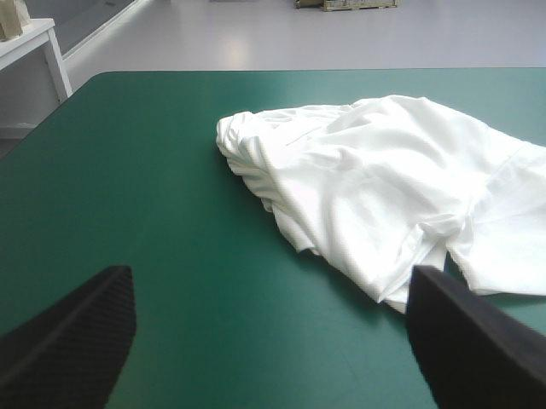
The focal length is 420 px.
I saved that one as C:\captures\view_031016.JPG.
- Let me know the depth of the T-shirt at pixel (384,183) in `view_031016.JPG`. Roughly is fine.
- 38 centimeters or so.
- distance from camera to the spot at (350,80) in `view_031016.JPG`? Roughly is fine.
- Close to 61 centimeters.
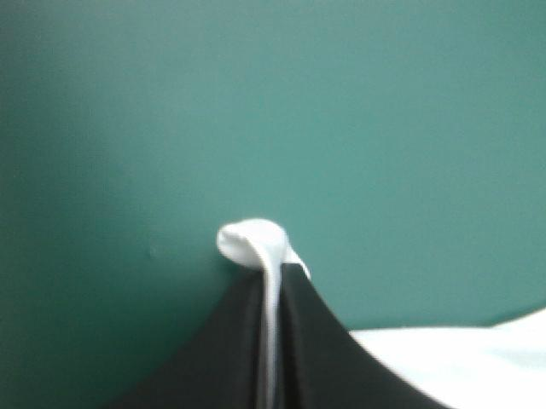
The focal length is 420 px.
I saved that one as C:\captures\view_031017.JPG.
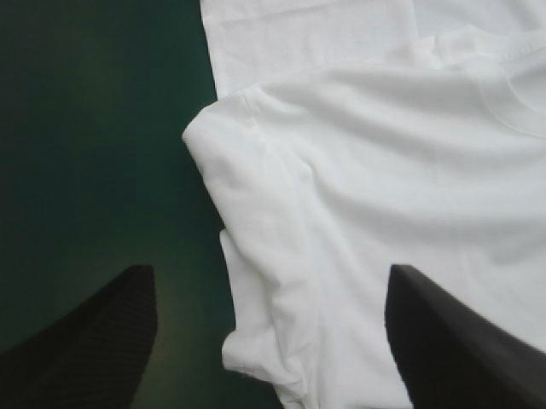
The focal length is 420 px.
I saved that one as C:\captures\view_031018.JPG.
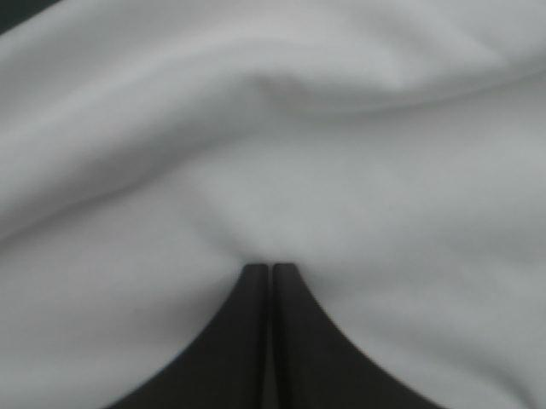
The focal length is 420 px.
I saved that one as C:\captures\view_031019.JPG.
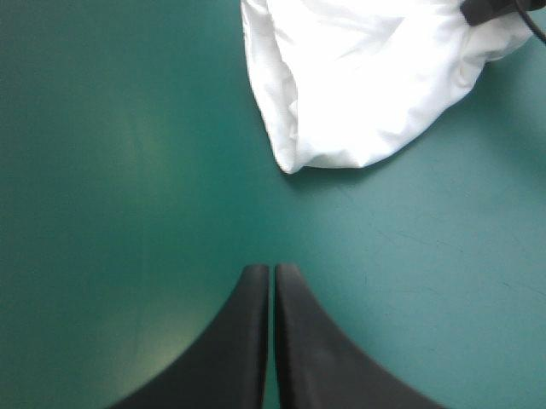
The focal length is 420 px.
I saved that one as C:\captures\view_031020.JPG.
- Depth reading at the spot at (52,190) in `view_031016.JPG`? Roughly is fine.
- 40 centimeters.
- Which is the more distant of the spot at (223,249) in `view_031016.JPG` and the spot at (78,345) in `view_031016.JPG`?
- The spot at (223,249) in `view_031016.JPG`.
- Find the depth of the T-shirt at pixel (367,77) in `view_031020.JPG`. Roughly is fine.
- 42 centimeters or so.
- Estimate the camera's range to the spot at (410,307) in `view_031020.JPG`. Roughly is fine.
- Looks like 35 centimeters.
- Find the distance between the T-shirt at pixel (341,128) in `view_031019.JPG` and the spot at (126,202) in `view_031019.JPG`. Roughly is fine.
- 7 centimeters
